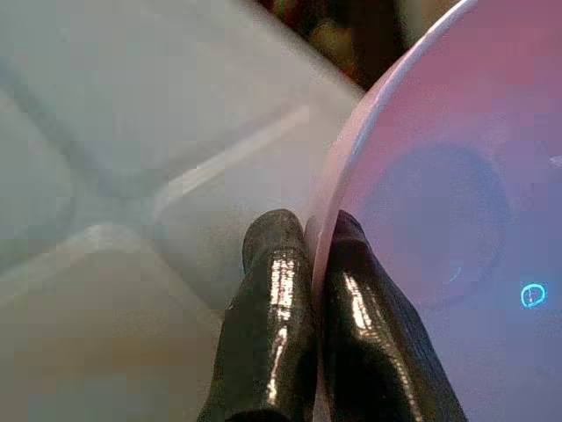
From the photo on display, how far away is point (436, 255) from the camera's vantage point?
138 millimetres

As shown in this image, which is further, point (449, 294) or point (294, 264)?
point (449, 294)

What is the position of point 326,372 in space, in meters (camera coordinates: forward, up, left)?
(0.064, -0.030, -0.008)

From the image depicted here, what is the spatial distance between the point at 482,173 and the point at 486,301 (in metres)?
0.054

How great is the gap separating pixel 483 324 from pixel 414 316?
0.337ft

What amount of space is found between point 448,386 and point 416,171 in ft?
0.264

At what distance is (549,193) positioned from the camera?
14.2cm

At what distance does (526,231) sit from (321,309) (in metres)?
0.121

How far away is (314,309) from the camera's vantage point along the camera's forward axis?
68 millimetres

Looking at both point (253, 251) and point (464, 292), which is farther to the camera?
point (464, 292)

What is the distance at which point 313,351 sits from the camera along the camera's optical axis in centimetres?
5.9

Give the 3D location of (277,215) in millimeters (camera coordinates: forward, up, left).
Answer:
(87, -2, 1)

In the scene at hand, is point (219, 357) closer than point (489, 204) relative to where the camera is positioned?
Yes

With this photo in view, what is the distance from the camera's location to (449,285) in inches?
5.64

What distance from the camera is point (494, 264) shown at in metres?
0.147

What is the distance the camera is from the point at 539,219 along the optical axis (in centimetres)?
14.4

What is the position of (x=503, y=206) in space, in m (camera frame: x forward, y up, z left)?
(0.141, 0.000, -0.088)

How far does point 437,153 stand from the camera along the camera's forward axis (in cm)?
12.5

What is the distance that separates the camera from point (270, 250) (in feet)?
0.229

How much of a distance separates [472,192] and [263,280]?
10.6cm

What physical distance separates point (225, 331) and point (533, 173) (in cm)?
13.8
